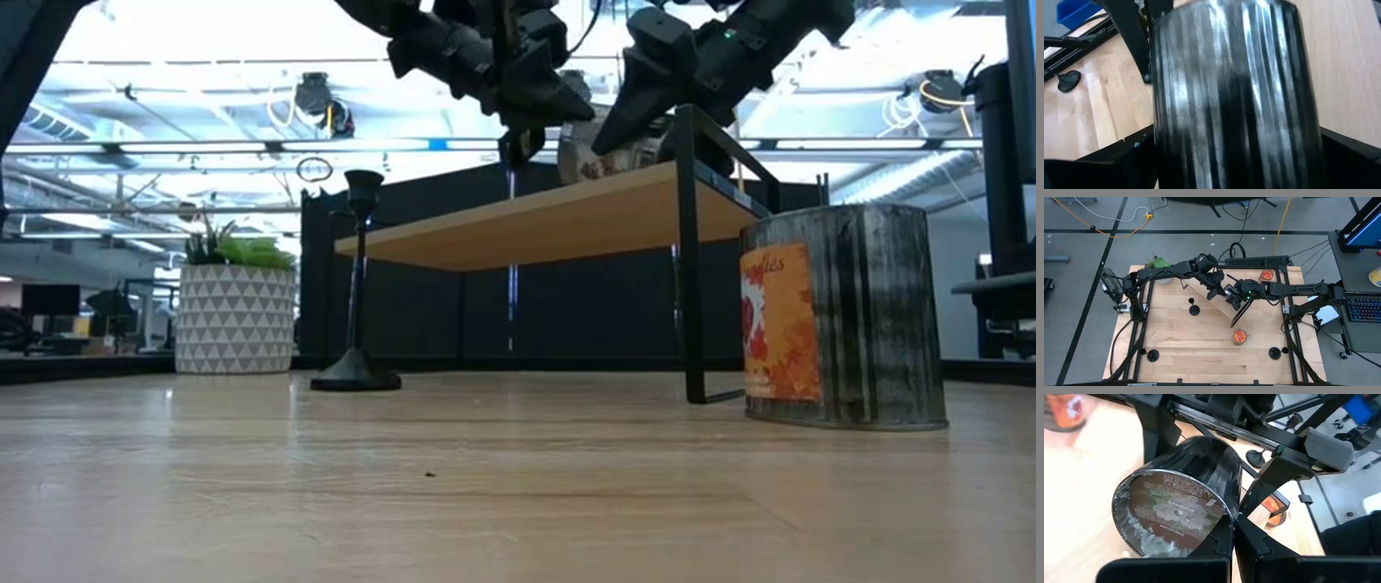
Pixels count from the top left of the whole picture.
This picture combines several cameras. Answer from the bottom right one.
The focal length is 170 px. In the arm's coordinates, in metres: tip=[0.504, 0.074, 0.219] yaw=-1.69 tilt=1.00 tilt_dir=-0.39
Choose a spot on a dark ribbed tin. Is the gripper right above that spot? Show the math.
Dark ribbed tin: at (1175, 504)
Spot straight below the gripper: (1229, 519)
Offset right in the picture ≈ -0.032 m
Offset up in the picture ≈ 0.017 m
Picture right, in the arm's axes = (cos(yaw), sin(yaw)) = (cos(-1.69), sin(-1.69)) = (-0.119, -0.993)
Picture up, in the arm's axes = (-sin(yaw), cos(yaw)) = (0.993, -0.119)
Move = offset right · picture right + offset up · picture up = -0.032 · (-0.119, -0.993) + 0.017 · (0.993, -0.119) = (0.021, 0.030) m
Goal = tip + move = (0.504, 0.074) + (0.021, 0.030) = (0.525, 0.104) m
Distance to move = √(0.021² + 0.030²) = 0.037 m
Lined up (within 0.02 m)? 0.037 ≥ 0.02, so no
